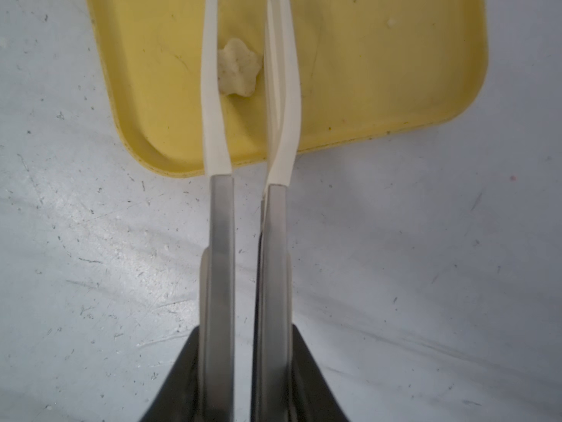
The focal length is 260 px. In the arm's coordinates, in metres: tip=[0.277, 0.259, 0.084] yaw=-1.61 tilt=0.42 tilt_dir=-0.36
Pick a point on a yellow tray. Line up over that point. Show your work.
Yellow tray: at (389, 21)
Going straight down, the gripper lands at: (246, 339)
Error right in the picture ~ 0.095 m
Error up in the picture ~ 0.142 m
Picture right, in the arm's axes = (cos(yaw), sin(yaw)) = (cos(-1.61), sin(-1.61)) = (-0.039, -0.999)
Picture up, in the arm's axes = (-sin(yaw), cos(yaw)) = (0.999, -0.039)
Move = error right * picture right + error up * picture up = 0.095 * (-0.039, -0.999) + 0.142 * (0.999, -0.039) = (0.138, -0.100) m
New position = tip + move = (0.277, 0.259) + (0.138, -0.100) = (0.415, 0.159) m
Length of the move = sqrt(0.138**2 + (-0.100)**2) = 0.170 m
Lined up to begin with (within 0.02 m)? 0.170 >= 0.02, so no
